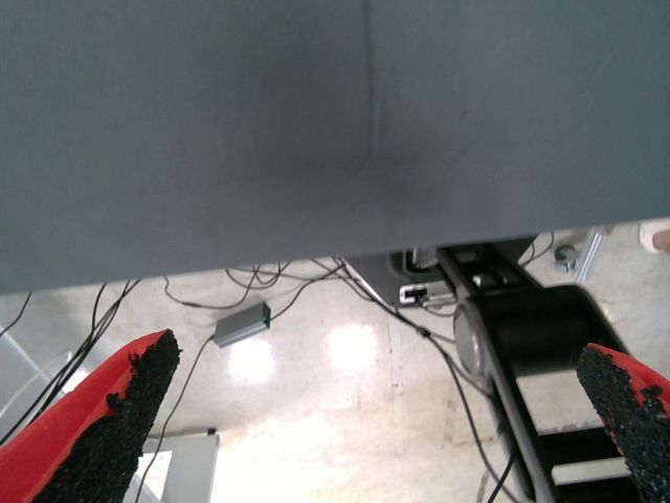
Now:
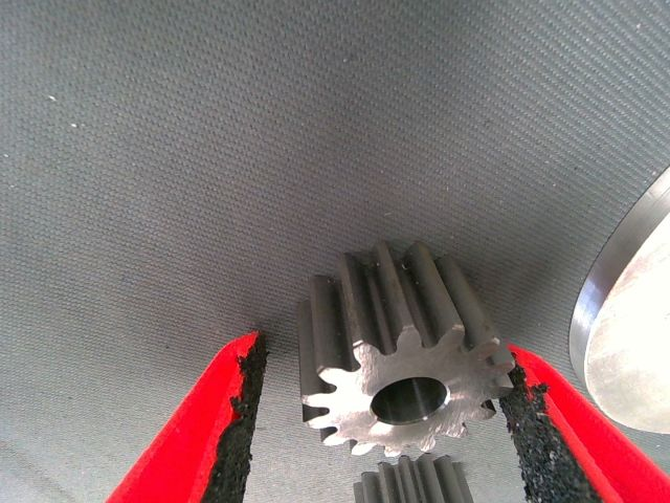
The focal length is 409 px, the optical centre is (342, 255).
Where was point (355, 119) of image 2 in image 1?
out of view
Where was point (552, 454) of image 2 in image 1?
on the gripper
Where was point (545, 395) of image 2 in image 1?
on the gripper
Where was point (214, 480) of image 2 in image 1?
on the gripper
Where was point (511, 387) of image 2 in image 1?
on the gripper
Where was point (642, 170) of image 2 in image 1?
out of view
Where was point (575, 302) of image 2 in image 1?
out of view
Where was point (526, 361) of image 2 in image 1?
on the gripper
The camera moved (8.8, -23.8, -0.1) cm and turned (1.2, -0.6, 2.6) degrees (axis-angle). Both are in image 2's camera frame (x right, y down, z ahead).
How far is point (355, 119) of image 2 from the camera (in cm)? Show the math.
Match in image 1: out of view, so can't triangulate
Estimated depth ~ 6.8 cm
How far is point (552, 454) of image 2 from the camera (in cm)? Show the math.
Match in image 1: it moves with the camera, so can't triangulate
Estimated depth ~ 6.9 cm
